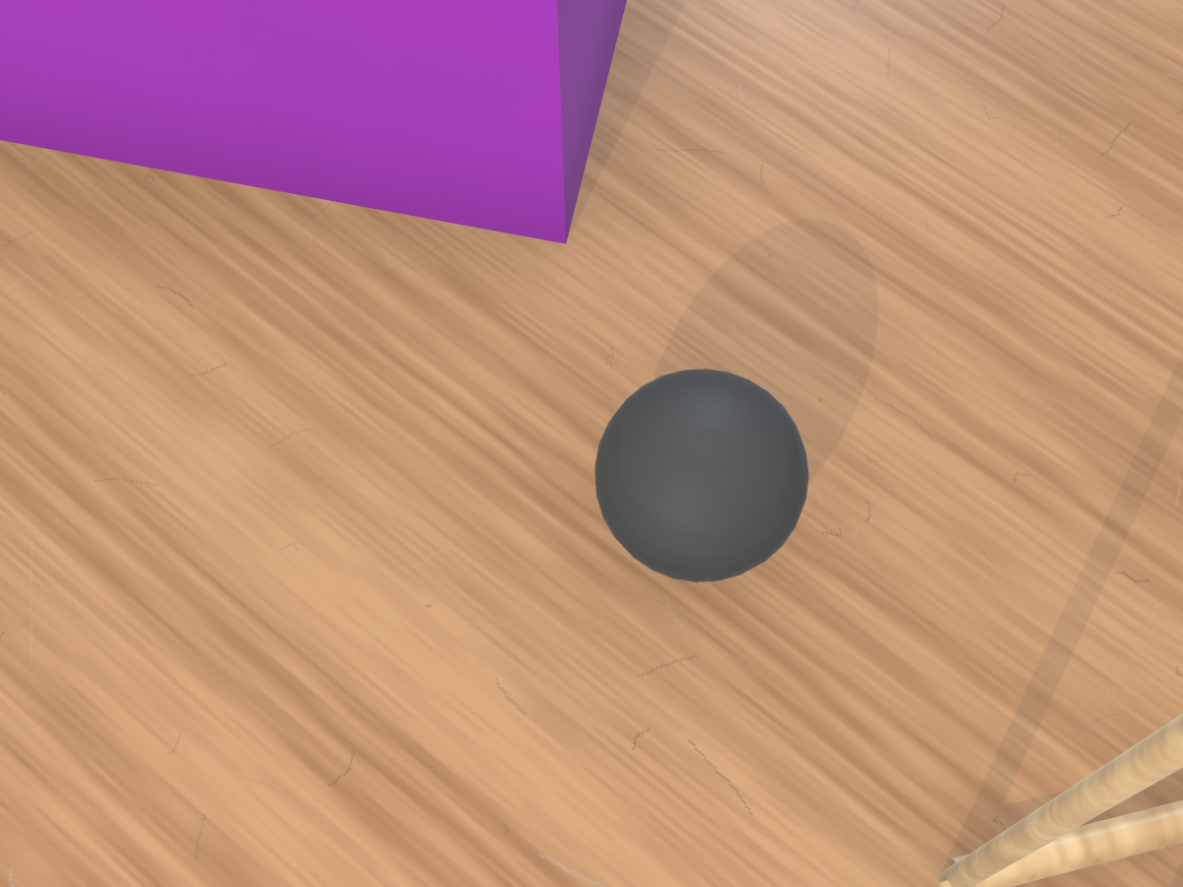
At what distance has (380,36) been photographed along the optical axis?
11.03 inches

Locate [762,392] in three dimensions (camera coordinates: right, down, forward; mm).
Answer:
(31, -9, 285)

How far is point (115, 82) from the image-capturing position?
313mm

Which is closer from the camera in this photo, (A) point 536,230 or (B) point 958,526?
(B) point 958,526

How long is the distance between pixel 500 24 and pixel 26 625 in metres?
0.146

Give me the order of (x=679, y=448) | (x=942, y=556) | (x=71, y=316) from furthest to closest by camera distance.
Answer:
(x=71, y=316), (x=942, y=556), (x=679, y=448)

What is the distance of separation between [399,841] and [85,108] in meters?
0.163

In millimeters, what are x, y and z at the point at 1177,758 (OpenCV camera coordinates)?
(64, 34, 170)

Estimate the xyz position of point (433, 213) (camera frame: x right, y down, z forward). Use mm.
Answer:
(-34, -49, 334)

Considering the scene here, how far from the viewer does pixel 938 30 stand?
1.166 feet

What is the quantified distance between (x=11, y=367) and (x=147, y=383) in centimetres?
2.9

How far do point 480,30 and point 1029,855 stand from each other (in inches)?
6.87

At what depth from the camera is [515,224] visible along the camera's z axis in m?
0.331

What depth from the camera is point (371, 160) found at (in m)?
0.320

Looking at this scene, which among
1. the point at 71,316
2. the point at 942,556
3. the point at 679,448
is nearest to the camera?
the point at 679,448

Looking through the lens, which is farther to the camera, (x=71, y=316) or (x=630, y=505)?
(x=71, y=316)

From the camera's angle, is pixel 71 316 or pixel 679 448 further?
pixel 71 316

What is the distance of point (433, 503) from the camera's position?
1.022 ft

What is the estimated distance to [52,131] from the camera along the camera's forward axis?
1.104ft

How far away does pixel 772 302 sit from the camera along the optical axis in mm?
329

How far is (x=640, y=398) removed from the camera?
0.933 ft

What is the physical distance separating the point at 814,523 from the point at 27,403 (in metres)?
0.162

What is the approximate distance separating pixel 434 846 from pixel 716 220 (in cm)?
14.3
